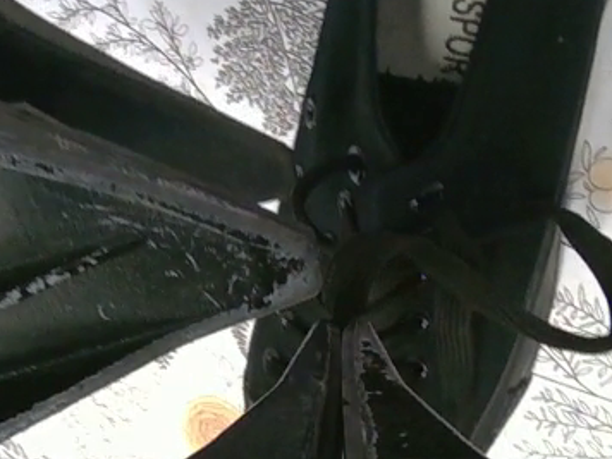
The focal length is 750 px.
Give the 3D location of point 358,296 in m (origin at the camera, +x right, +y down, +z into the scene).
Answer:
(0.011, 0.014, 0.151)

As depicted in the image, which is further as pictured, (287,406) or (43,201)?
(43,201)

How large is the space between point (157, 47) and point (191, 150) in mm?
118

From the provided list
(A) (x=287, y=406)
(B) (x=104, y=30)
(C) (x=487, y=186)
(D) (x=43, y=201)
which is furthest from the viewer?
(B) (x=104, y=30)

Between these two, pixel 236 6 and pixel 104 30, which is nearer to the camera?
pixel 236 6

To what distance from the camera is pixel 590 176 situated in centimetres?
21.4

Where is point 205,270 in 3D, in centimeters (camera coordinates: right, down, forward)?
(-1.8, 0.8, 13.8)

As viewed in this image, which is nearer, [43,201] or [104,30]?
[43,201]

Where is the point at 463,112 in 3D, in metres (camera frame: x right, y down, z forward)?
(0.036, -0.027, 0.168)

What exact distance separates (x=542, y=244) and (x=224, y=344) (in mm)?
156

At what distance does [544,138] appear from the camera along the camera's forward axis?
173 millimetres

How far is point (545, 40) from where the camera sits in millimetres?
167

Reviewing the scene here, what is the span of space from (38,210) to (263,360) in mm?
122

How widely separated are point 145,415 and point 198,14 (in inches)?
6.96

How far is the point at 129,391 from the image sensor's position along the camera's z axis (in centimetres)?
33.5

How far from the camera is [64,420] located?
0.363 m

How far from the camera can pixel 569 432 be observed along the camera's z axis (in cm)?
24.1

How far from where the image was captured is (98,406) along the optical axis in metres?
0.347

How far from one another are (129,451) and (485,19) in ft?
0.869

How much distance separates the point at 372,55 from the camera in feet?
0.589

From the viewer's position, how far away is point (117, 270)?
0.441ft

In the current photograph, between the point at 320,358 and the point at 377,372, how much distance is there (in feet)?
0.036

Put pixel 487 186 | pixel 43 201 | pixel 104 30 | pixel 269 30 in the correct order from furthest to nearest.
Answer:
pixel 104 30
pixel 269 30
pixel 487 186
pixel 43 201
